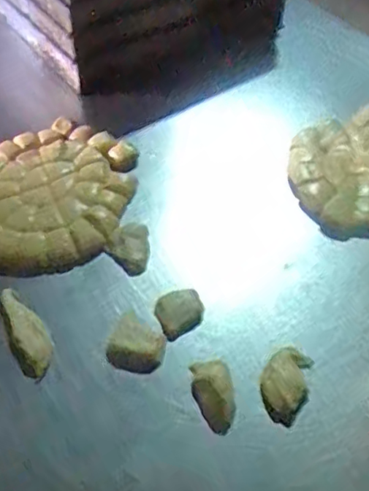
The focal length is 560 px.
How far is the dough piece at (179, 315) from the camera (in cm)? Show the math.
Edges: (158, 321), (201, 300)
Real span ≈ 5.1 cm
Apparent span = √((201 - 158)² + (321 - 300)²) = 48 px
Distance from the camera = focal length × real span / apparent span = 560 × 5.1 / 48 = 59.5 cm
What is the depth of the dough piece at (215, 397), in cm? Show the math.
Edges: (208, 360), (219, 435)
Real span ≈ 7.3 cm
Apparent span = √((219 - 208)² + (435 - 360)²) = 76 px
Distance from the camera = focal length × real span / apparent span = 560 × 7.3 / 76 = 53.8 cm
